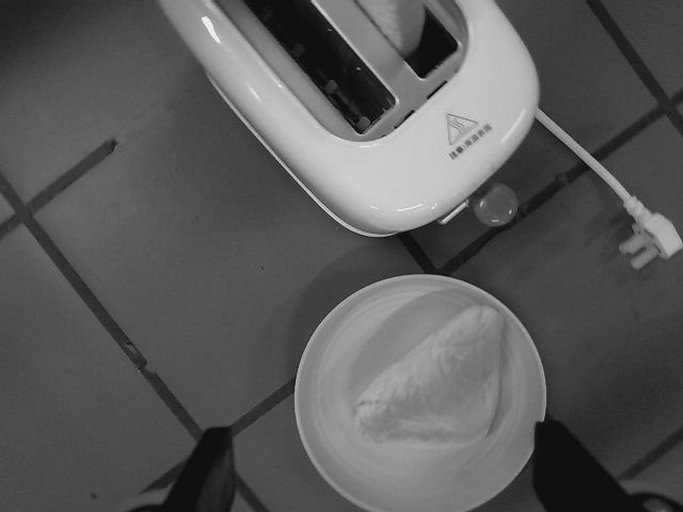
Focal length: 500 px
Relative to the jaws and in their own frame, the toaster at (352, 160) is 0.8 cm to the left, 9.5 cm up and 9.7 cm forward.
